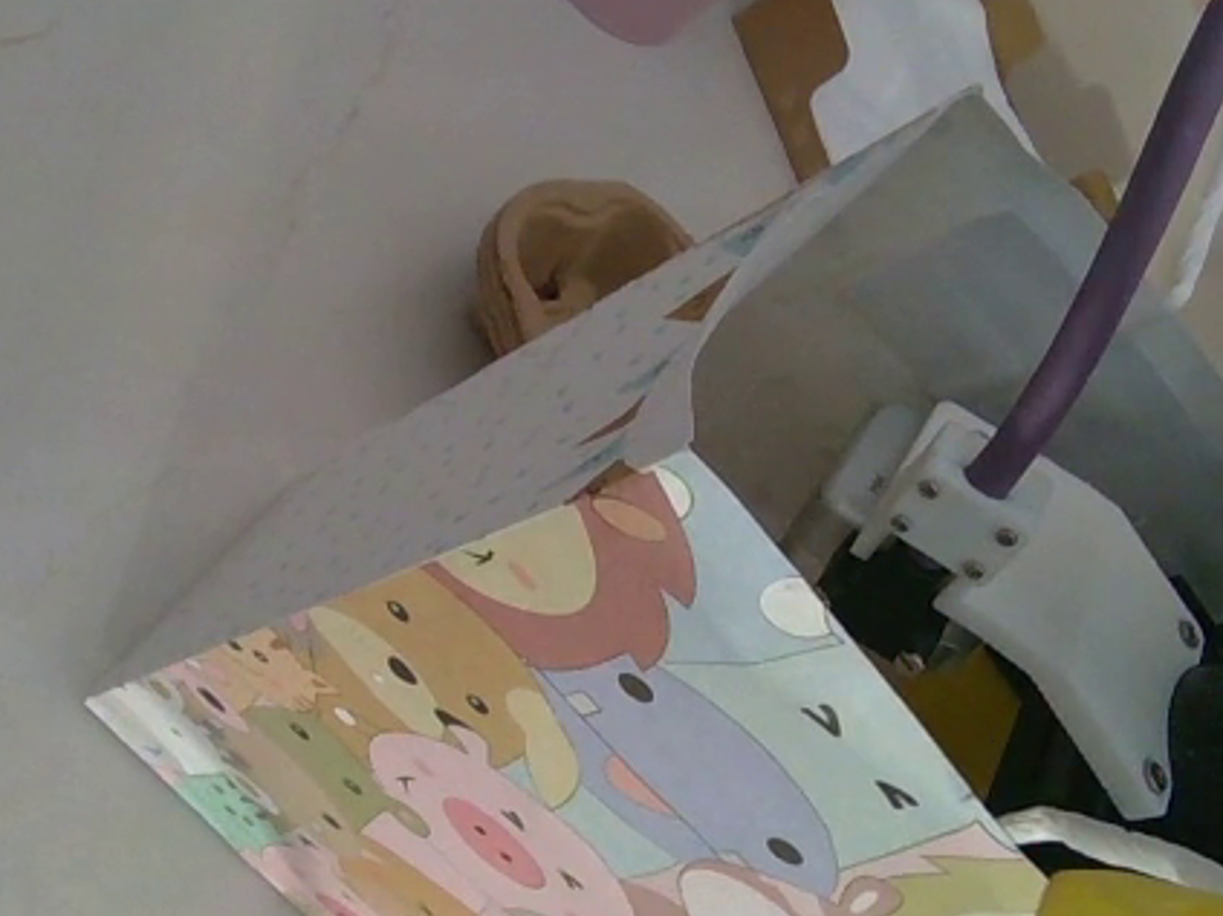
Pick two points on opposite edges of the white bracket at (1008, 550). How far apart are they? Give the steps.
Actual size ~ 7.5 cm
Edge pixels: (873, 418), (1166, 705)
Size in the image = sqrt((1166 - 873)**2 + (705 - 418)**2) = 410 px
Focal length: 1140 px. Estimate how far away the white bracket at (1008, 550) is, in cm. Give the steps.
Depth = focal length * actual size / size in the image = 1140 * 7.5 / 410 = 20.9 cm
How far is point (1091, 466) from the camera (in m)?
0.252
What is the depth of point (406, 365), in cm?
44.5
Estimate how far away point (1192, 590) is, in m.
0.255
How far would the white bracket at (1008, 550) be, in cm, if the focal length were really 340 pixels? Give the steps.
Depth = focal length * actual size / size in the image = 340 * 7.5 / 410 = 6.2 cm
